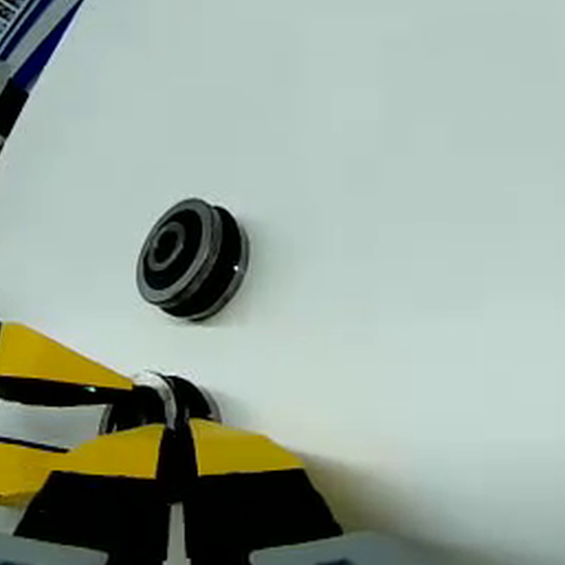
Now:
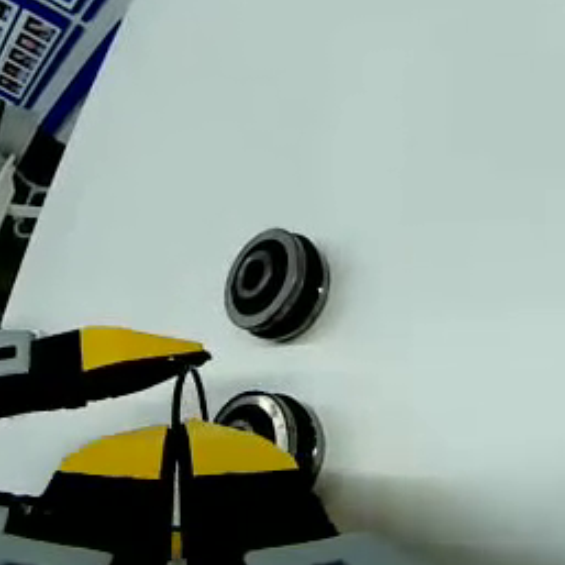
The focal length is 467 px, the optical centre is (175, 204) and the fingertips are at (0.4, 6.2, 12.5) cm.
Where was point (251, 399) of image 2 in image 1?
[146, 379]
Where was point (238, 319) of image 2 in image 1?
[147, 294]
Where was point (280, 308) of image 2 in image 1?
[189, 284]
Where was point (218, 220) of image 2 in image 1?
[144, 187]
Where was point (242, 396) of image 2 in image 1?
[139, 376]
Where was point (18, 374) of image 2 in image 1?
out of view
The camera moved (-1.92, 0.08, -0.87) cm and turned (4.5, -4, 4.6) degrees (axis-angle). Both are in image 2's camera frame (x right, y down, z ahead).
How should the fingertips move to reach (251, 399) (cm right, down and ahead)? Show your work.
Match in image 1: (146, 379)
Lens distortion: too large to triangulate
Estimated depth ≈ 14.7 cm
Right of the camera ≈ 2.6 cm
Down from the camera ≈ 6.6 cm
From the fingertips = (right, down, depth) − fingertips = (2.6, 6.6, 14.7) − (0.4, 6.2, 12.5) = (2.2, 0.4, 2.2) cm
Is that point where the fingertips would close? no
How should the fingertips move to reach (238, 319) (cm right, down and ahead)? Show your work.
Match in image 1: (147, 294)
Lens distortion: small
Without the rotation = (147, 294) rotated by (-4.5, 4, -4.6) degrees = (188, 333)
Disparity in x = 188 − 238 = -50 px
Pixels from centre = 188 − 175 = 13 px
Depth = (focal length × move right − pixels from centre × move ahead) / disparity = (467 × (-1.92) − 13 × (-0.87)) / (-50) = (-896.64 − (-11.31)) / (-50) = -885.33 / (-50) = 17.7 cm
Right of the camera ≈ 2.5 cm
Down from the camera ≈ 4.5 cm
From the fingertips = (right, down, depth) − fingertips = (2.5, 4.5, 17.7) − (0.4, 6.2, 12.5) = (2.1, -1.7, 5.2) cm
Is that point where the fingertips would close? no
